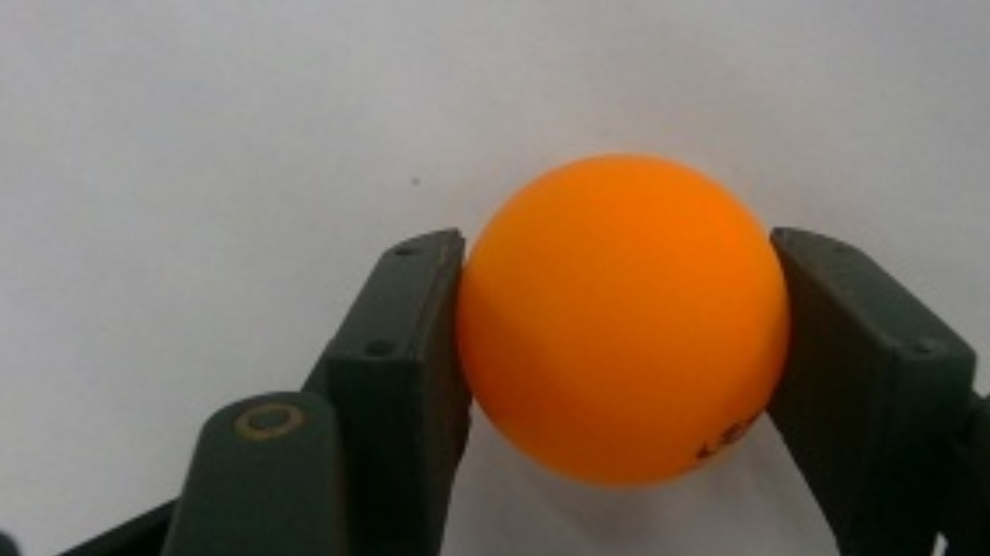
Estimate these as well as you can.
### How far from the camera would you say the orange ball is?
0.086 metres

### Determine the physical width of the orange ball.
0.040 metres

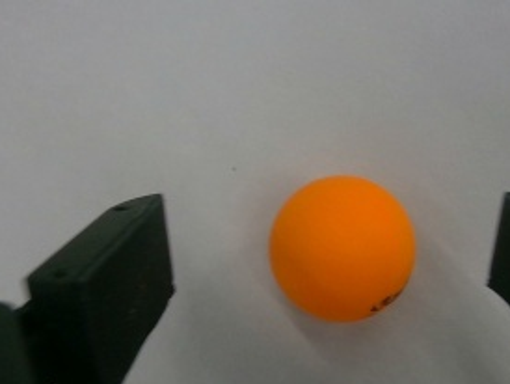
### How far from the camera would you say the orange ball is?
0.097 metres

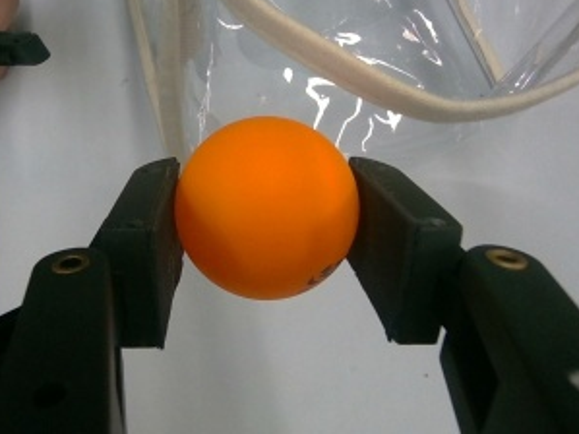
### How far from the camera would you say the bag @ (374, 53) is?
0.321 metres

